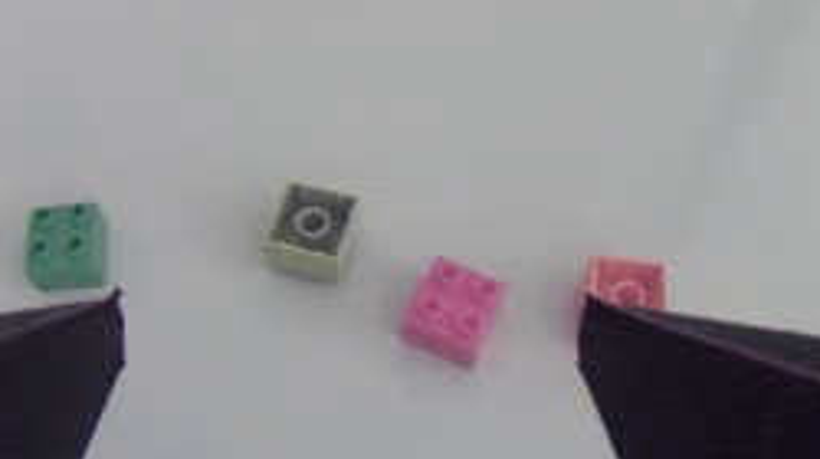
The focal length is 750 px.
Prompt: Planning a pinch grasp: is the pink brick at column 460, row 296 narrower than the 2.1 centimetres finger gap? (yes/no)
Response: no

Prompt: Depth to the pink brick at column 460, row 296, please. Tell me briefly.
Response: The depth is 27.5 centimetres.

